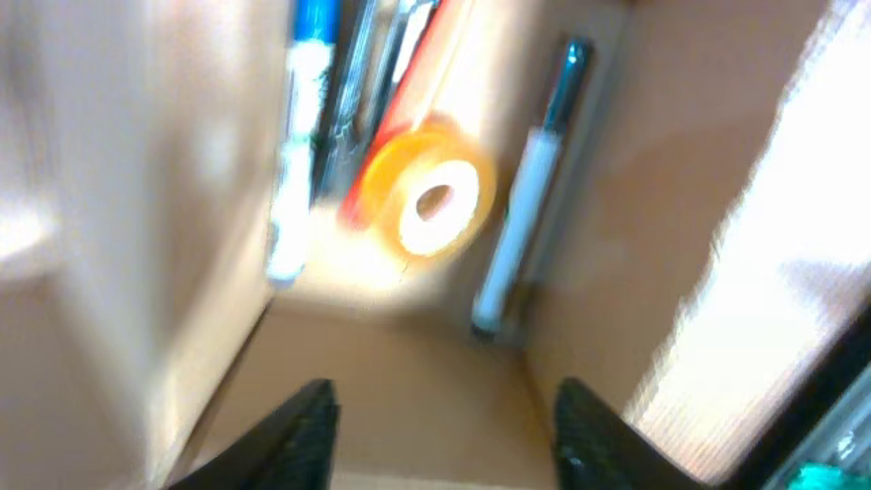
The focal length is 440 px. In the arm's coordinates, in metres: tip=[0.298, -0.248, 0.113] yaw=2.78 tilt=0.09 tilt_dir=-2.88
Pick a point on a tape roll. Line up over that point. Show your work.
Tape roll: pixel (428, 185)
Where the gripper would land: (419, 231)
Offset right in the image: about 0.004 m
Offset up in the image: about 0.020 m
Image right, in the arm's axes = (cos(yaw), sin(yaw)) = (cos(2.78), sin(2.78)) = (-0.935, 0.354)
Image up, in the arm's axes = (-sin(yaw), cos(yaw)) = (-0.354, -0.935)
Move = offset right * image right + offset up * image up = 0.004 * (-0.935, 0.354) + 0.020 * (-0.354, -0.935) = (-0.011, -0.017) m
New position = tip + move = (0.298, -0.248) + (-0.011, -0.017) = (0.287, -0.265) m
Distance to move = sqrt((-0.011)^2 + (-0.017)^2) = 0.02025 m
Lined up before the move (within 0.02 m)? 0.02025 >= 0.02, so no
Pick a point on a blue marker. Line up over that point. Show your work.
Blue marker: pixel (316, 25)
Where the gripper would land: (419, 231)
Offset right in the image: about -0.036 m
Offset up in the image: about 0.079 m
Image right, in the arm's axes = (cos(yaw), sin(yaw)) = (cos(2.78), sin(2.78)) = (-0.935, 0.354)
Image up, in the arm's axes = (-sin(yaw), cos(yaw)) = (-0.354, -0.935)
Move = offset right * image right + offset up * image up = -0.036 * (-0.935, 0.354) + 0.079 * (-0.354, -0.935) = (0.006, -0.087) m
New position = tip + move = (0.298, -0.248) + (0.006, -0.087) = (0.304, -0.335) m
Distance to move = sqrt(0.006^2 + (-0.087)^2) = 0.087 m
Lined up before the move (within 0.02 m)? 0.087 >= 0.02, so no
